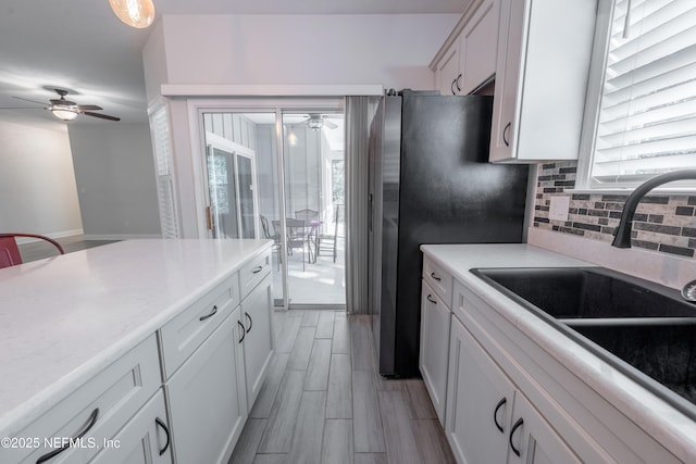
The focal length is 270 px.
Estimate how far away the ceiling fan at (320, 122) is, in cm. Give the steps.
Edges: (307, 125), (338, 125)
True span ≈ 32.3 cm
Span in pixels = 338 − 307 = 31 px
Distance = focal length × true span ÷ span in pixels = 270 × 32.3 ÷ 31 = 281.3 cm
